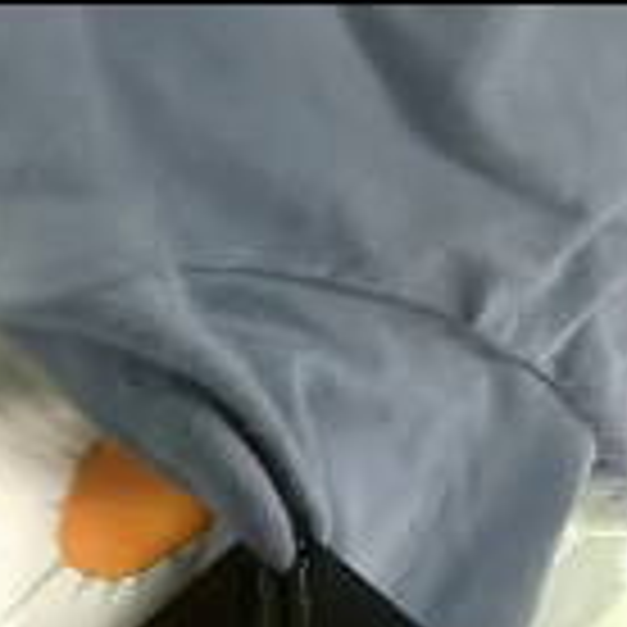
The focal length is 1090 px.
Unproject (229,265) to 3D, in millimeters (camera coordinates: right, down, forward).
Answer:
(-13, -7, 164)

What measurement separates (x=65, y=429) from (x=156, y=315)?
0.022 m

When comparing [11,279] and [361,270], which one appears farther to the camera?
[361,270]

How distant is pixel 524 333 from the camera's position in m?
0.228

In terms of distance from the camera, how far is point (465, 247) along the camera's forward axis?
7.90 inches

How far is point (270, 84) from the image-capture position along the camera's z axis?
15.3cm

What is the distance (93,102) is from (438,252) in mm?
79

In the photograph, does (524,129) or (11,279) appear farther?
(524,129)

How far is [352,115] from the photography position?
0.168 m

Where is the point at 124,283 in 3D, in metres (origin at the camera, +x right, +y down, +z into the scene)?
(-0.025, -0.004, 0.146)

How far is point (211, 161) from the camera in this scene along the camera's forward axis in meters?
0.154

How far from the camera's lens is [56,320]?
0.143 m

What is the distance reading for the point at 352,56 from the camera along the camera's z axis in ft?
0.531

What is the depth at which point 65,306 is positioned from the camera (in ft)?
0.467

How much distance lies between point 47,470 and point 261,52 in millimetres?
66

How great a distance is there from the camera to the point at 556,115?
20.2 cm

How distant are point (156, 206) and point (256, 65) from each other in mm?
23

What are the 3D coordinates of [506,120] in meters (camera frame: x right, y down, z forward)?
(0.033, -0.033, 0.191)

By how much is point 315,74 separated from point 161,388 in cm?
5.0
